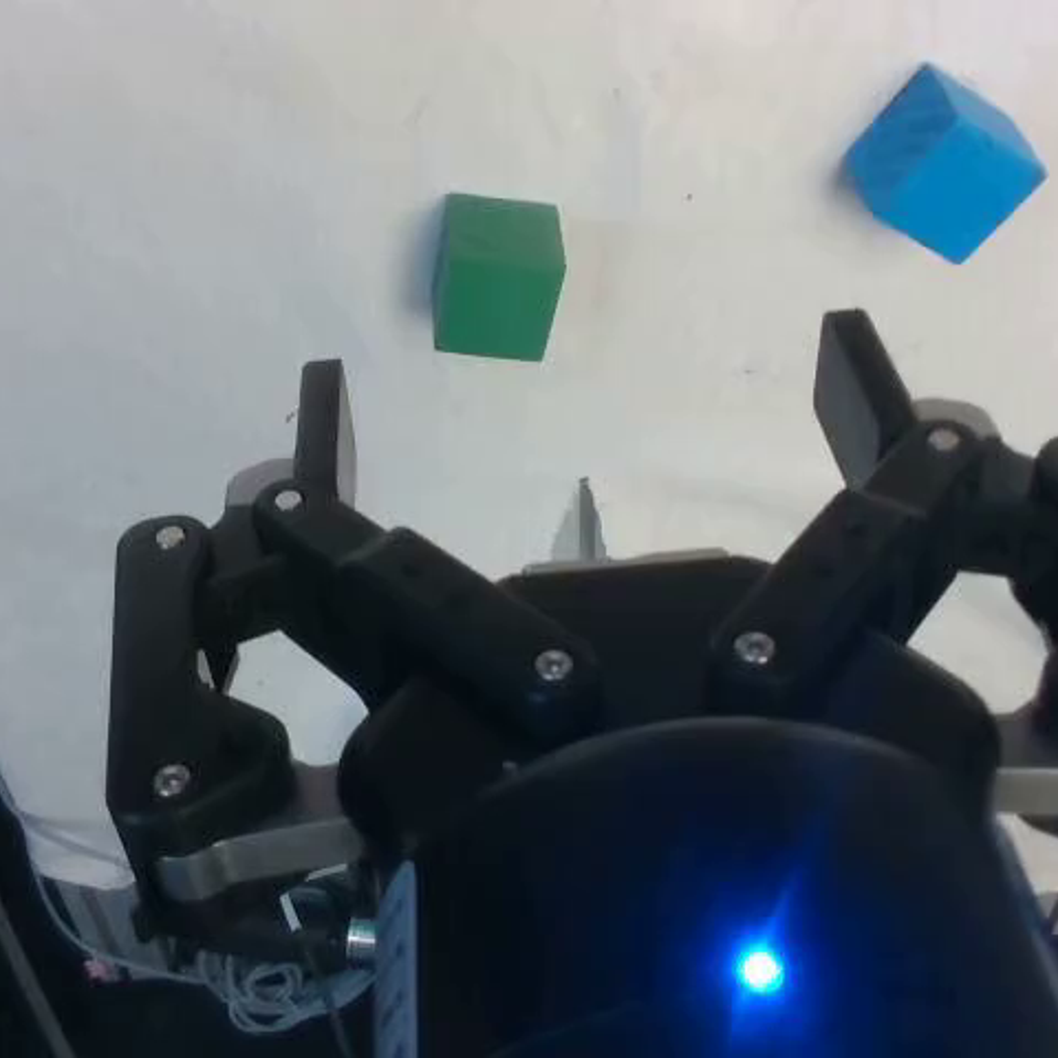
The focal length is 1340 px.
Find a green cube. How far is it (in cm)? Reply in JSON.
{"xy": [501, 274], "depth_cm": 55.7}
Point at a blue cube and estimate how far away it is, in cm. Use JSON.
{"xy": [946, 157], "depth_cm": 52.2}
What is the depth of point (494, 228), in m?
0.571
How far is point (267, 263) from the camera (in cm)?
61.0
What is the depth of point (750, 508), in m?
0.720
